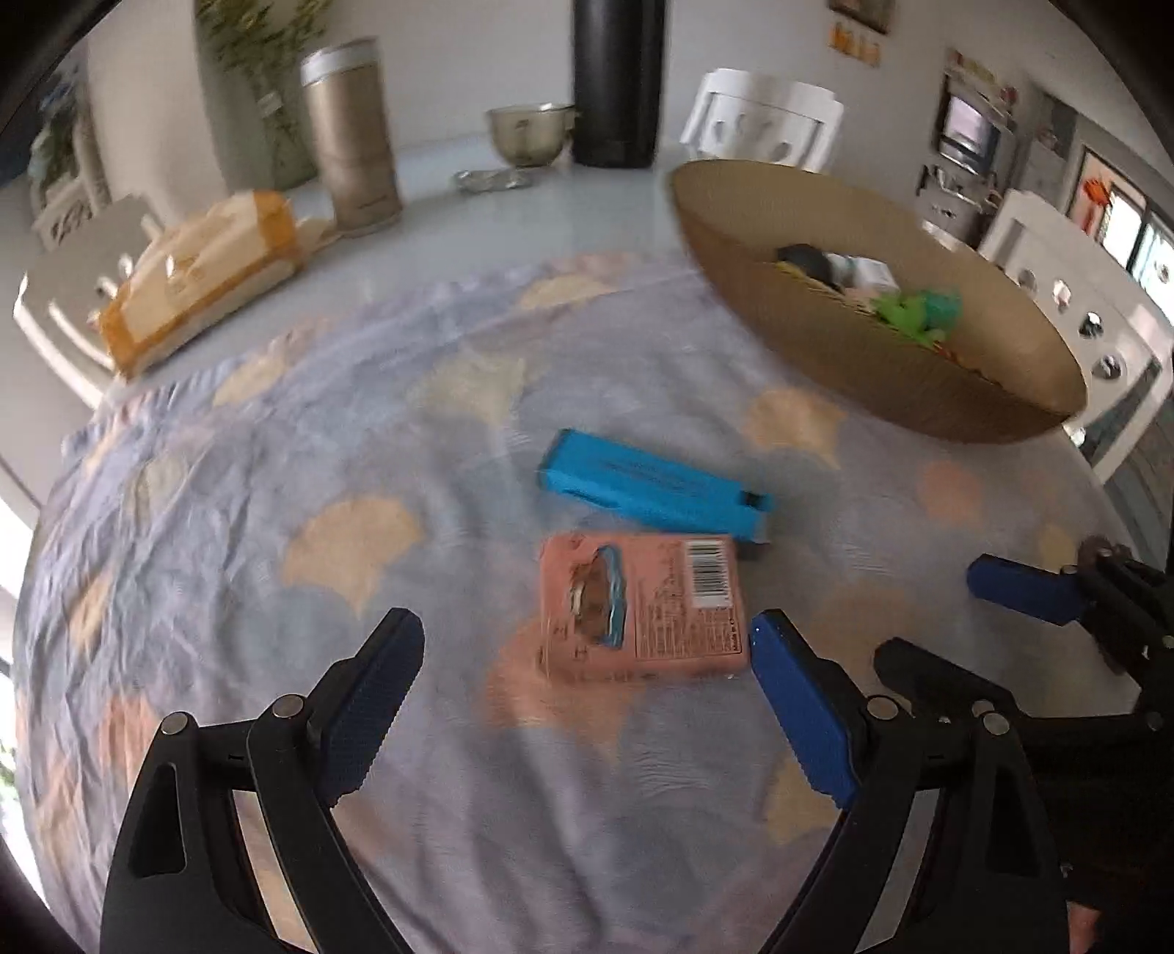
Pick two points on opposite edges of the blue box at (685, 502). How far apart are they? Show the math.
True size ≈ 7.9 cm
Opposite edges: (544, 455), (764, 528)
Size in the image = √((764 − 544)² + (528 − 455)²) = 232 px
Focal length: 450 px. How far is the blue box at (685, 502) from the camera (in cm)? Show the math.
Depth = focal length × true size ÷ size in the image = 450 × 7.9 ÷ 232 = 15.3 cm
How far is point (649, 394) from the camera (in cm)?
19.1
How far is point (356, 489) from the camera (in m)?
0.161
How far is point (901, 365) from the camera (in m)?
0.117
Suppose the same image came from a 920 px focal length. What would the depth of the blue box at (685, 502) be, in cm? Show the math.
Depth = focal length × true size ÷ size in the image = 920 × 7.9 ÷ 232 = 31.3 cm
